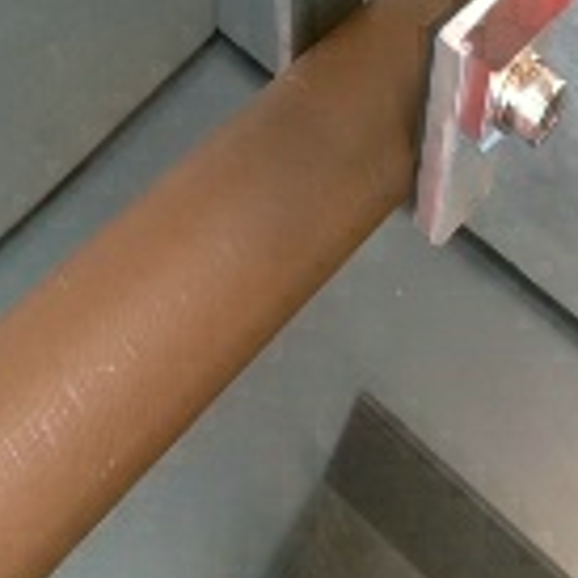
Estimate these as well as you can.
The z-distance from the camera to pixel column 221, row 65 is 45.7 cm.
The z-distance from the camera to pixel column 508, row 301 is 38.4 cm.
The z-distance from the camera to pixel column 86, row 356 is 11.3 cm.
The z-distance from the camera to pixel column 318, row 94 is 13.4 cm.
The z-distance from the camera to pixel column 158, row 162 is 41.9 cm.
The z-distance from the camera to pixel column 436, row 208 is 13.2 cm.
Relative to the camera, pixel column 419, row 419 sits at a depth of 35.2 cm.
The 3D distance between pixel column 86, row 356 and pixel column 508, row 301 comes to 31.7 cm.
